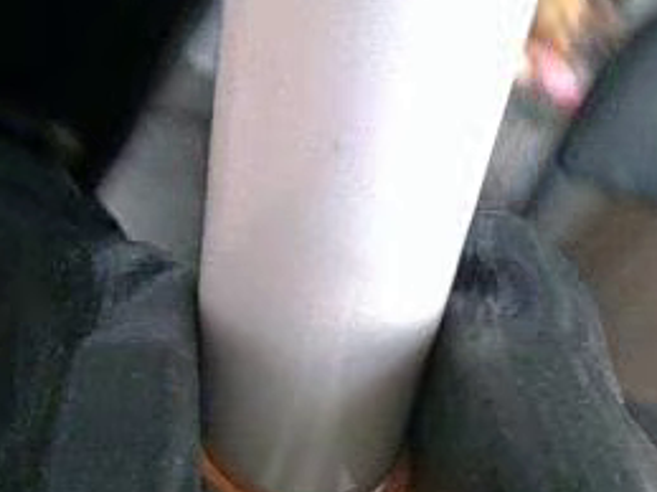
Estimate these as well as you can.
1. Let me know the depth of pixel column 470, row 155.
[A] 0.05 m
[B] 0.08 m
[B]
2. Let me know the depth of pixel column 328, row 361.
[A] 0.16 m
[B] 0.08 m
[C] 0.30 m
[B]
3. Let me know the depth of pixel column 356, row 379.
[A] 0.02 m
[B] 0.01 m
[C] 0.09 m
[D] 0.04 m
[C]
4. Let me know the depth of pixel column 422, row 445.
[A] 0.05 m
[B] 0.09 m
[B]
